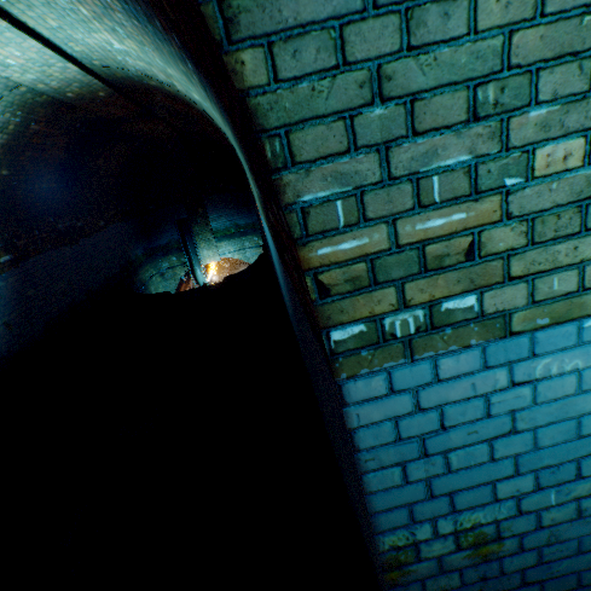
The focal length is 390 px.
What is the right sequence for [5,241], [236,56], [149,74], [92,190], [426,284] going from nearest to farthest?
[236,56]
[426,284]
[149,74]
[5,241]
[92,190]

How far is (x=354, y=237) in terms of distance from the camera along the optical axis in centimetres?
104

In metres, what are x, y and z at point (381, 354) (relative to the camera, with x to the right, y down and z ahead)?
(0.26, 0.18, 1.19)

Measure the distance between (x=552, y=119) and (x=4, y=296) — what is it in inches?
305

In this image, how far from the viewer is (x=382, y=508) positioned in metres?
1.40

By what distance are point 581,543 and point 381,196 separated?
1594 millimetres

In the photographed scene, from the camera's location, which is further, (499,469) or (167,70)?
(167,70)

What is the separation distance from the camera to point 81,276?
9236 millimetres

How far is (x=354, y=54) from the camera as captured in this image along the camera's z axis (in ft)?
2.80

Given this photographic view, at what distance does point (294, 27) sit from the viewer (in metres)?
0.80

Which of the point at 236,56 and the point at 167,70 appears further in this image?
the point at 167,70

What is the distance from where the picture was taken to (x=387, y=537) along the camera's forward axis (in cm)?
144

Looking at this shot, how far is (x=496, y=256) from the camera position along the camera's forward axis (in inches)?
44.3

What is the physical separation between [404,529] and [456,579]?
351mm

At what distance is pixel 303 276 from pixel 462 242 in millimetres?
448

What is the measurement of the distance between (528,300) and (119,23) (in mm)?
3664

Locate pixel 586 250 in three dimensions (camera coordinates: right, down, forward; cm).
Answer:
(84, -13, 116)

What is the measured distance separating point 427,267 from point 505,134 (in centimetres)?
38

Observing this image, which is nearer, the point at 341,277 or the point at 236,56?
the point at 236,56

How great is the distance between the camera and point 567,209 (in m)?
1.10

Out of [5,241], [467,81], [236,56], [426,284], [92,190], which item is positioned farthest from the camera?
[92,190]

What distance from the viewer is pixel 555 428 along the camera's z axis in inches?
54.4

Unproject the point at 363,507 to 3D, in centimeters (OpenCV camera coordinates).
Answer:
(26, 83, 157)
